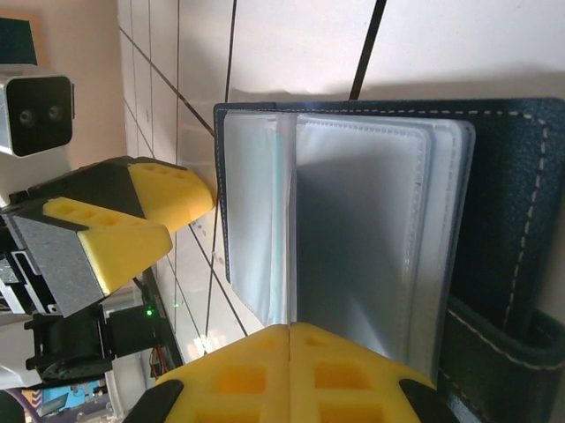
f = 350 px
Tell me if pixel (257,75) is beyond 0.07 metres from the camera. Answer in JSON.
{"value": true}
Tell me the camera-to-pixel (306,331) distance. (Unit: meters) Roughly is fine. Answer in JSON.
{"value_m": 0.08}
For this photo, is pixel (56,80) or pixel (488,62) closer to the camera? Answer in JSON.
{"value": "pixel (488,62)"}
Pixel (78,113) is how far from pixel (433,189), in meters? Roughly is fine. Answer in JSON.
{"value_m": 0.63}
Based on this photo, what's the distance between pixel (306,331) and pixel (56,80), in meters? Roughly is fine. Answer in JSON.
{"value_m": 0.20}
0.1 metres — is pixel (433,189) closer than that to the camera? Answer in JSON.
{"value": true}
